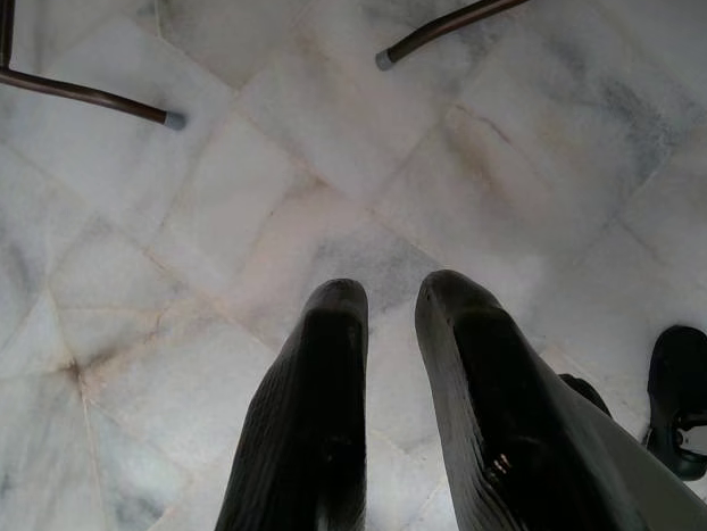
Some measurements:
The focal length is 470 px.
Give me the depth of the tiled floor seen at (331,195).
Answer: 704 millimetres
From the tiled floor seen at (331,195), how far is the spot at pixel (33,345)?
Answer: 559 millimetres
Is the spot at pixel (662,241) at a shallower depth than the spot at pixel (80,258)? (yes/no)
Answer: Yes
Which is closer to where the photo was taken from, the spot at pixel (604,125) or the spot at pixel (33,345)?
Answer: The spot at pixel (604,125)
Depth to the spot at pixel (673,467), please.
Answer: 593 millimetres
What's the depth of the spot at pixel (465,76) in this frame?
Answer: 682 millimetres
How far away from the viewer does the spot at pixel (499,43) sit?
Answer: 676 millimetres
